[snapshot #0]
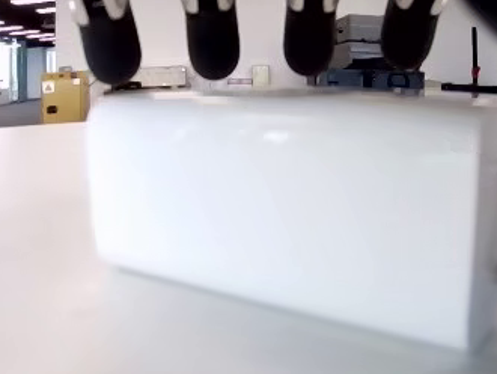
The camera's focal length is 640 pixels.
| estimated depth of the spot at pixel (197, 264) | 11.7 centimetres |
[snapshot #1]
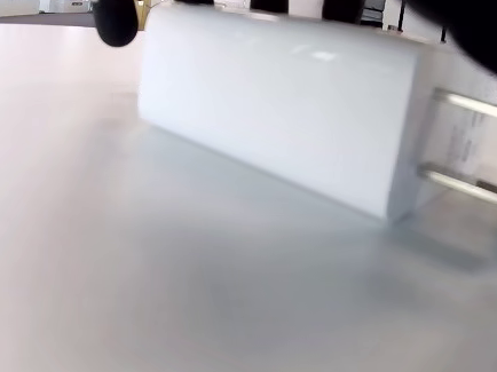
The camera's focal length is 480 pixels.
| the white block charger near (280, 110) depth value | 10.6 centimetres |
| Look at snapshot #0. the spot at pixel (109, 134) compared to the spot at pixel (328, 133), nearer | The spot at pixel (328, 133) |
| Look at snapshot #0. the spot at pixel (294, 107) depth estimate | 10.1 centimetres |
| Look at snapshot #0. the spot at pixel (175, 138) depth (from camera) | 11.6 centimetres |
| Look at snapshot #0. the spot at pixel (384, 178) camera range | 9.1 centimetres |
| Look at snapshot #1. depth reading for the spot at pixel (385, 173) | 9.1 centimetres |
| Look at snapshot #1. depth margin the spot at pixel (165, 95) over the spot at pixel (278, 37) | 2.6 centimetres |
